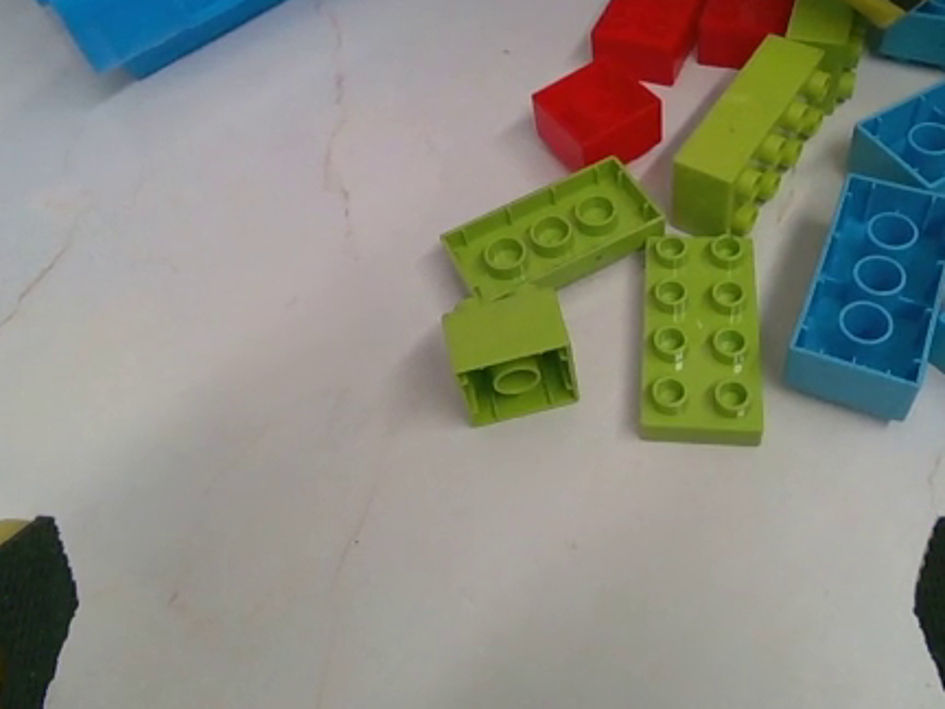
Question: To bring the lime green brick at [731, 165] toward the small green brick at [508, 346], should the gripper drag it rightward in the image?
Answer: No.

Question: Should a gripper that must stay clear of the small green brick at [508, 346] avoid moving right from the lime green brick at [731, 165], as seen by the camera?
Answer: No.

